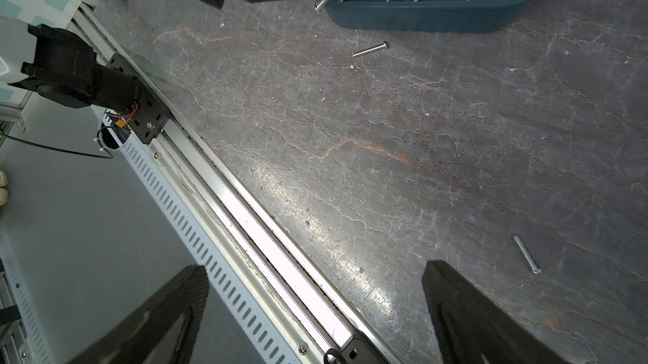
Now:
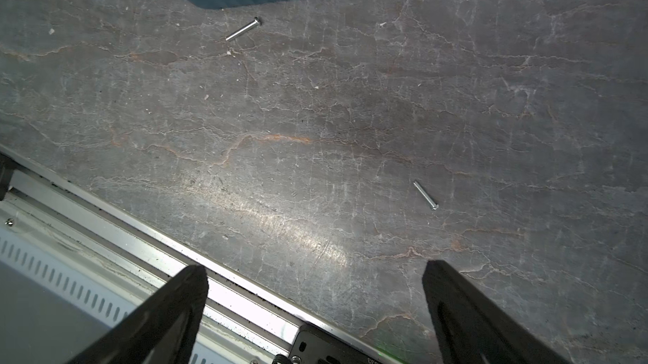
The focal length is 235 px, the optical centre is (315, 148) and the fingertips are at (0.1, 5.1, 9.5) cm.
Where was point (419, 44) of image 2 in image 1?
[552, 97]
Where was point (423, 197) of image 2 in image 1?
[522, 256]
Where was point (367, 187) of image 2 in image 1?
[458, 224]
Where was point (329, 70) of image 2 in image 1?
[444, 101]
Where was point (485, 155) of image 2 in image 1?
[615, 236]
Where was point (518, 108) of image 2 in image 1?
out of view
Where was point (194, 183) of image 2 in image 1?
[294, 168]
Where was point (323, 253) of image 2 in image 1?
[395, 272]
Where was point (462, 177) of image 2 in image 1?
[578, 250]
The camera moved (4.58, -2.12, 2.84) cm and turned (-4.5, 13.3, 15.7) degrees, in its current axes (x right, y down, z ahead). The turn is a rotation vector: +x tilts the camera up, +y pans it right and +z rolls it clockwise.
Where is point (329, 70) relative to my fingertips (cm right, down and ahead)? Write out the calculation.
Same point in image 1: (444, 101)
Lens distortion: small
Without the rotation = (444, 101) rotated by (4.5, -13.3, -15.7) degrees = (364, 62)
Shift in x = 364 − 329 = 35 px
Pixels from centre = 364 − 315 = 49 px
Depth = (focal length × move right − pixels from centre × move ahead) / shift = (235 × 4.58 − 49 × 2.84) / 35 = (1076.3 − 139.16) / 35 = 937.14 / 35 = 26.8 cm
Right of the camera ≈ 1.7 cm
Down from the camera ≈ -8.4 cm
Offset = (right, down, depth) − fingertips = (1.7, -8.4, 26.8) − (0.1, 5.1, 9.5) = (1.6, -13.5, 17.3) cm
Between the fingers? no
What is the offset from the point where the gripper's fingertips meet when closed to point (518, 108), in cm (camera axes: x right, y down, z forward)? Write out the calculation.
Same point in image 1: out of view, so can't triangulate
Depth by eye ≈ 24.1 cm
Right of the camera ≈ 20.9 cm
Down from the camera ≈ -3.8 cm
Offset = (right, down, depth) − fingertips = (20.9, -3.8, 24.1) − (0.1, 5.1, 9.5) = (20.8, -8.9, 14.6) cm
Between the fingers? no
